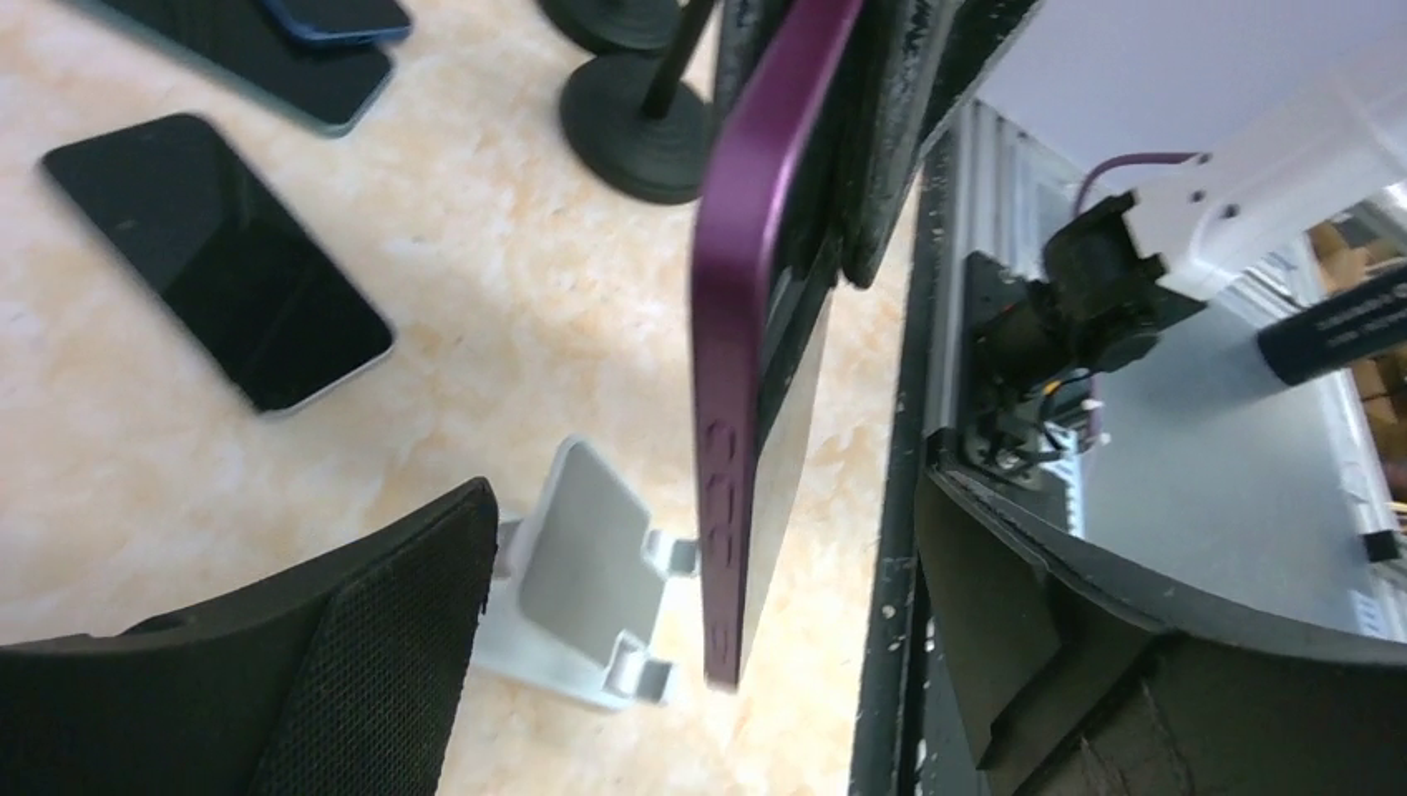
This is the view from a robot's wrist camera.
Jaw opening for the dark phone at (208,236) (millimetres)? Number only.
68

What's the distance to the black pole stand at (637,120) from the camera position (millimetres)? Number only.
451

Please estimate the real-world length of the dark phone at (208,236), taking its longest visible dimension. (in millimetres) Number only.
147

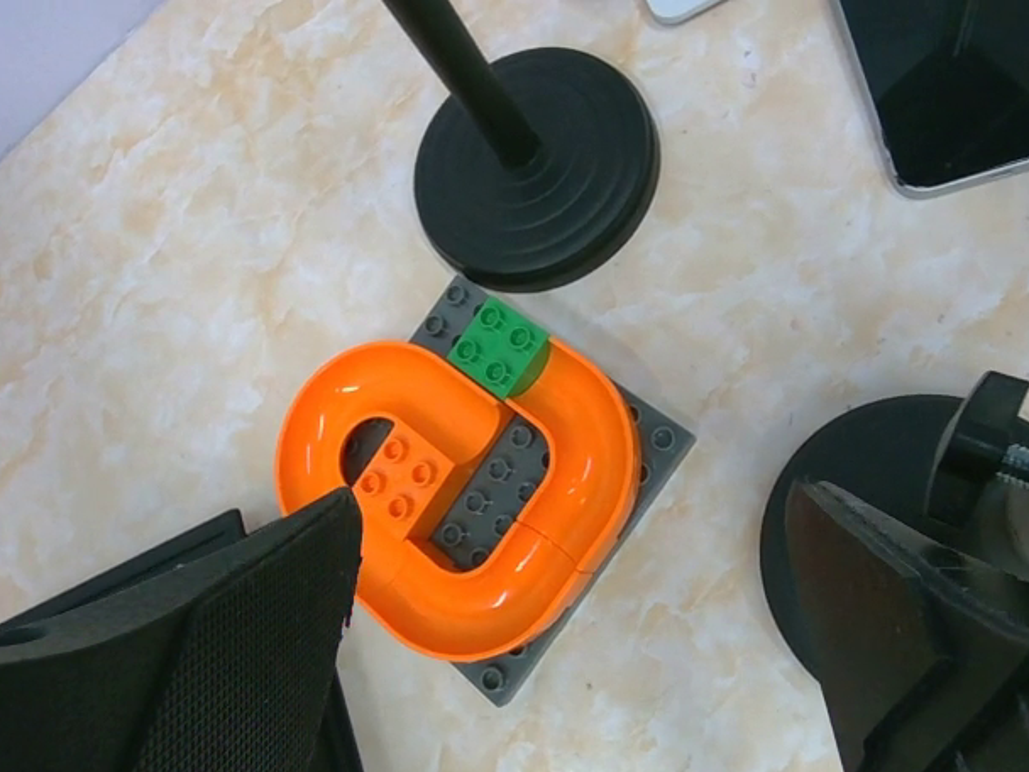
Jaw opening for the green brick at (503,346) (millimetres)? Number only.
35

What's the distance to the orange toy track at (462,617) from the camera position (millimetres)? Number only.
271

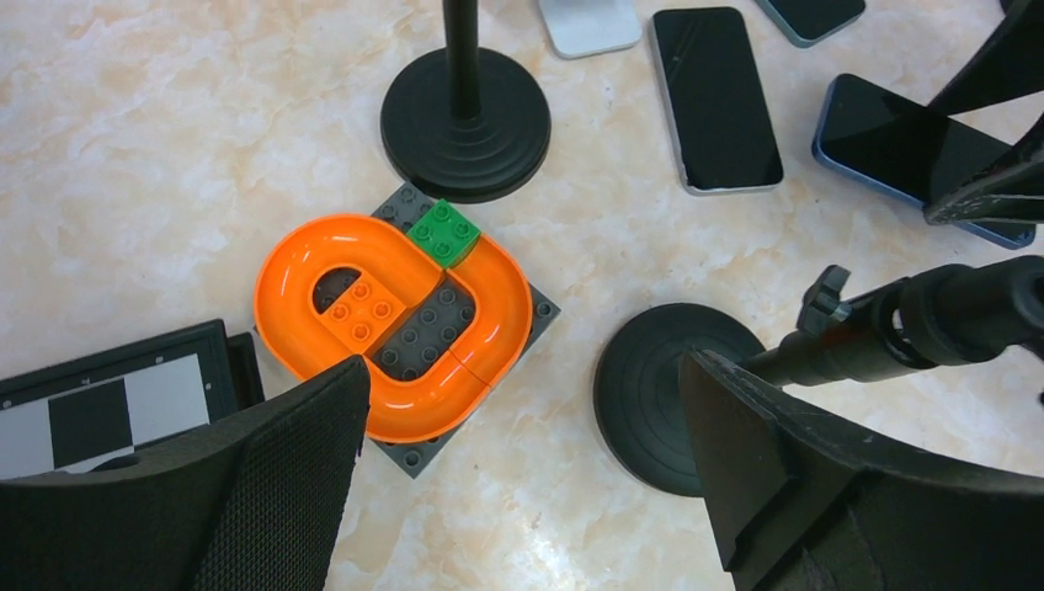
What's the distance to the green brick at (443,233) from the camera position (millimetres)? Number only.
307

